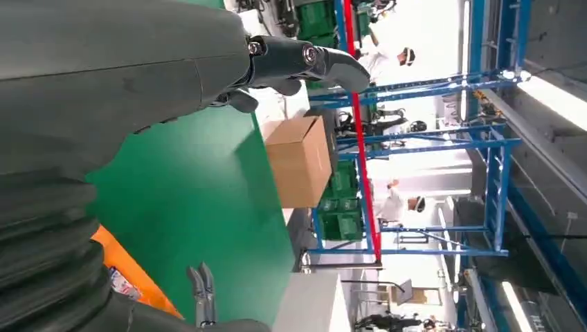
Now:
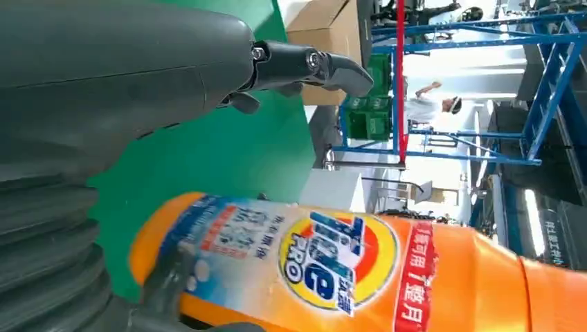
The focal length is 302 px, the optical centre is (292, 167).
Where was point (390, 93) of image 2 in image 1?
[358, 194]
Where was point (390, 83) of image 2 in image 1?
[357, 185]
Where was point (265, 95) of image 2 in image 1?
[247, 201]
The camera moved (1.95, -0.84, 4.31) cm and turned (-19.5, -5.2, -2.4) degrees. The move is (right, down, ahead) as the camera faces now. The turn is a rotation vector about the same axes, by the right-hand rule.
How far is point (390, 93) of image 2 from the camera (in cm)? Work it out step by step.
Same point in image 1: (358, 194)
Lens distortion: small
Without the rotation = (358, 194) rotated by (19.5, 5.2, 2.4) degrees = (391, 92)
Shift in x = 391 - 390 = 1 px, too small to triangulate
Depth by eye ≈ 280.1 cm
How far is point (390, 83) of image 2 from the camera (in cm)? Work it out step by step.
Same point in image 1: (357, 185)
Lens distortion: small
Without the rotation = (357, 185) rotated by (19.5, 5.2, 2.4) degrees = (391, 83)
Shift in x = 391 - 390 = 1 px, too small to triangulate
Depth by eye ≈ 276.3 cm
